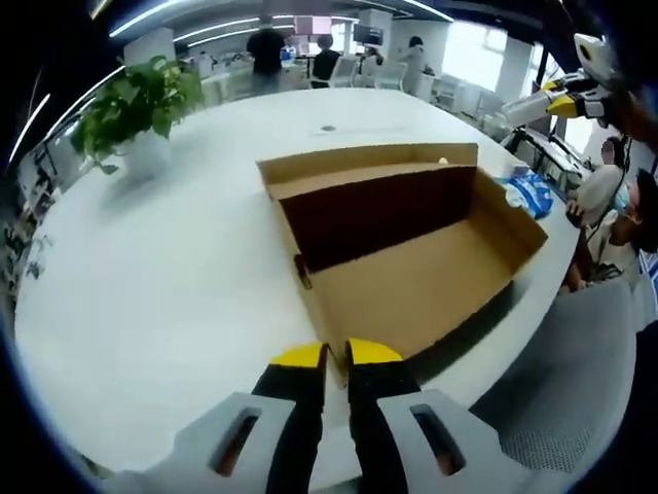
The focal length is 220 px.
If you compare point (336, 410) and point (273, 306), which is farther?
point (273, 306)

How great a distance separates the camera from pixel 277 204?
0.177 meters

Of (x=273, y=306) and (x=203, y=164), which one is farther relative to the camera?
(x=203, y=164)

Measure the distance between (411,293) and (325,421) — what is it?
16.0 centimetres

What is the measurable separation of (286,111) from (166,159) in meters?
0.409

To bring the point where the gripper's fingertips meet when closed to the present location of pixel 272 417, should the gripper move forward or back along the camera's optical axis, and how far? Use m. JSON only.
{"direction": "back", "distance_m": 0.075}

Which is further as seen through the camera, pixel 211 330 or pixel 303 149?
pixel 303 149

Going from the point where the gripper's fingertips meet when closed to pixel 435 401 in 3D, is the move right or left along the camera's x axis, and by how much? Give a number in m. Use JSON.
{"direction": "right", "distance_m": 0.035}

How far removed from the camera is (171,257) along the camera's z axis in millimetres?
238

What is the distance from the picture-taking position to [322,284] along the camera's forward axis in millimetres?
229

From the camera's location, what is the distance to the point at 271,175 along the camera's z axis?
0.309 m

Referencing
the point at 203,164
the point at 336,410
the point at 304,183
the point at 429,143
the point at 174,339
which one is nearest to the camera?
the point at 336,410

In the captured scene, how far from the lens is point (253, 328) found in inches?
7.66

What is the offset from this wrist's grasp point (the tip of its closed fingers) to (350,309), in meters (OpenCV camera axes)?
(0.016, 0.015, 0.089)

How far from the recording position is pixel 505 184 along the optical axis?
34.5 centimetres

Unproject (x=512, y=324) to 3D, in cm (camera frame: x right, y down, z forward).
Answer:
(22.9, 10.4, 20.0)

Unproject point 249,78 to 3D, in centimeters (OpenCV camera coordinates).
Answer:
(-118.3, -223.2, 210.2)

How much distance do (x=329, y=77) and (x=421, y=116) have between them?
204.2 cm

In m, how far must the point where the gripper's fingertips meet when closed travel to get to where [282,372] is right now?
0.052

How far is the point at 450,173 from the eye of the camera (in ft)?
0.820

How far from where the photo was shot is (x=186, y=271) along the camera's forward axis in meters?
0.228

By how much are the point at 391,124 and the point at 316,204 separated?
0.520 m

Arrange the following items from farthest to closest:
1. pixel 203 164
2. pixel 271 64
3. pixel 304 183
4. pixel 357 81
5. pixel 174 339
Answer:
pixel 357 81, pixel 271 64, pixel 203 164, pixel 304 183, pixel 174 339

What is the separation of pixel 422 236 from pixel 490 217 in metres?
0.121

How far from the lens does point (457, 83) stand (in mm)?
3101

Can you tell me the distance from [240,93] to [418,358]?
3.317 meters

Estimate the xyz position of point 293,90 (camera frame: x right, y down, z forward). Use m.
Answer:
(-0.603, -2.130, 2.391)
